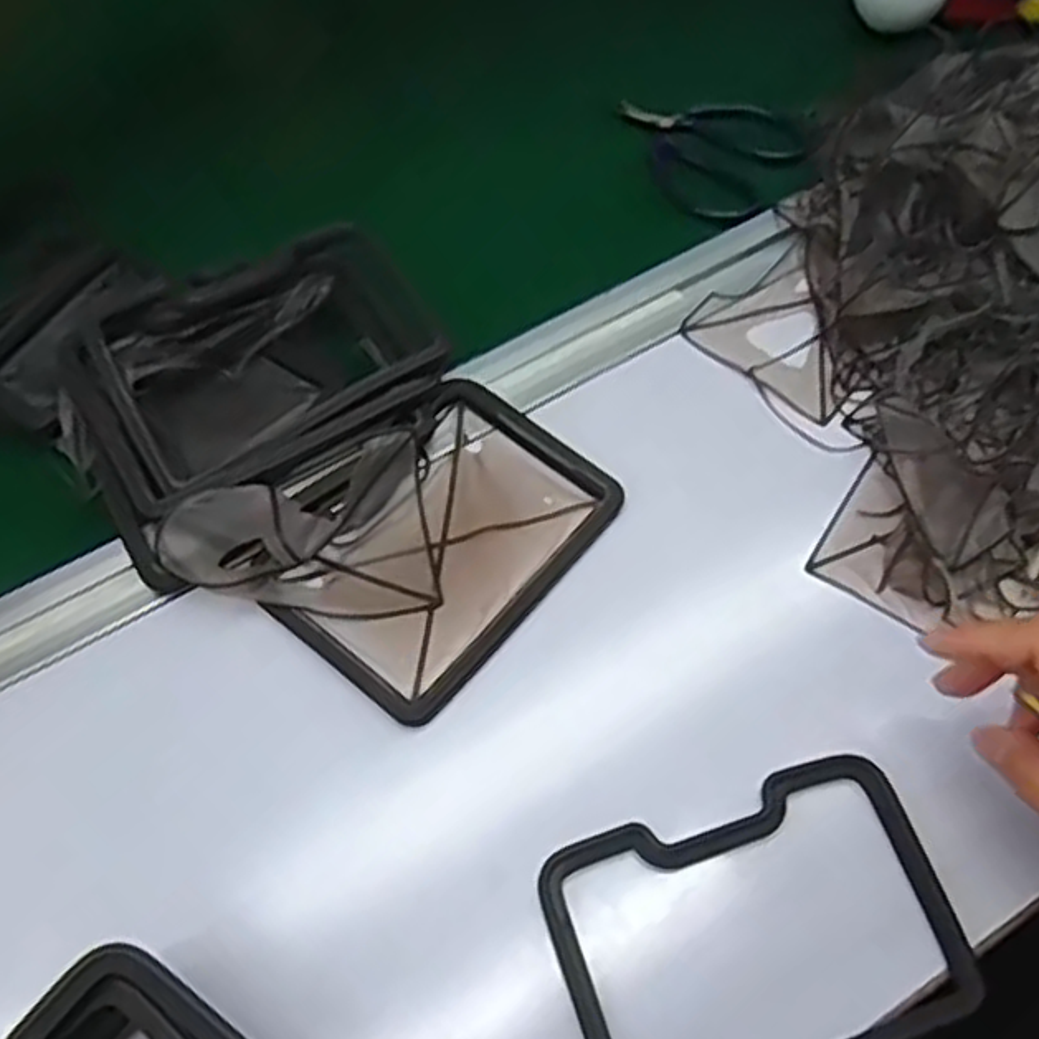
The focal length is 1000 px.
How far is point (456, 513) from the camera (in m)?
0.440
